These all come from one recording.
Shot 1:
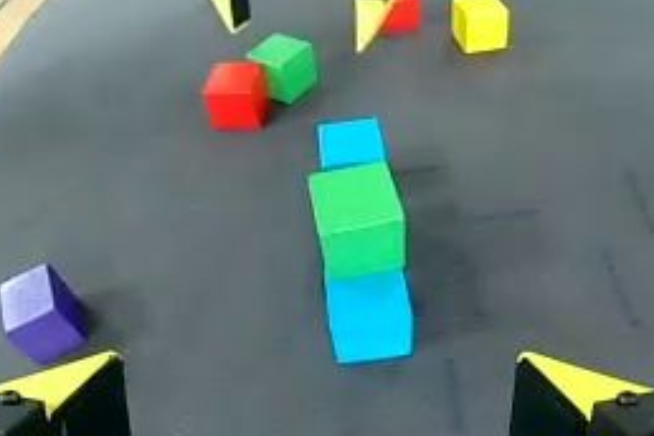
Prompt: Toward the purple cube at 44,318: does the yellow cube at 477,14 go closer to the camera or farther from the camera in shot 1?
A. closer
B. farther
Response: A

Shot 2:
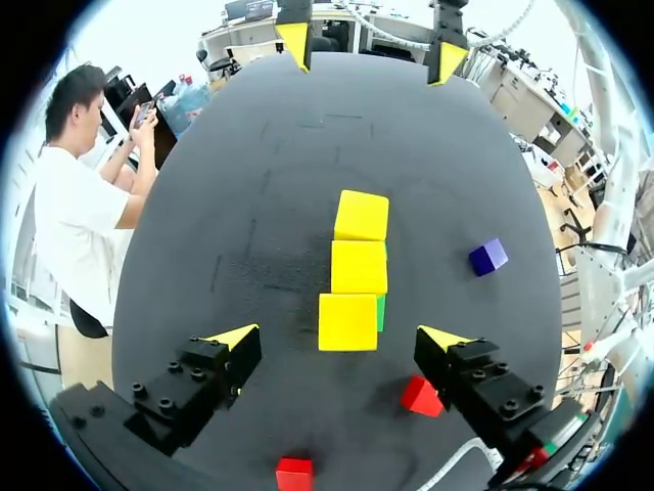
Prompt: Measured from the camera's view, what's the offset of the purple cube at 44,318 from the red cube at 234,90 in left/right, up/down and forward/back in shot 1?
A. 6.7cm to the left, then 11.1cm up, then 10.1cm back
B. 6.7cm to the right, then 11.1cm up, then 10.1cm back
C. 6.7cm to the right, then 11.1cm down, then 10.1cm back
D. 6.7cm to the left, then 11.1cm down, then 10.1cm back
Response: D

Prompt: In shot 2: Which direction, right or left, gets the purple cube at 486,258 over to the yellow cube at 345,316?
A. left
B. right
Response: A

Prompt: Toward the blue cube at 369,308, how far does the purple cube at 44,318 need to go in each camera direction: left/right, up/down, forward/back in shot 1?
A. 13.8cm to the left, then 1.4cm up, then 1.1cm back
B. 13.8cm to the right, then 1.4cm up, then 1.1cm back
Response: B

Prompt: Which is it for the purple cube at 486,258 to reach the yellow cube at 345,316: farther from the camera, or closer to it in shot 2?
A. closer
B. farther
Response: A

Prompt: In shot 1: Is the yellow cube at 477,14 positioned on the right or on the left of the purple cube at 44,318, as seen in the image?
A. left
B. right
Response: B

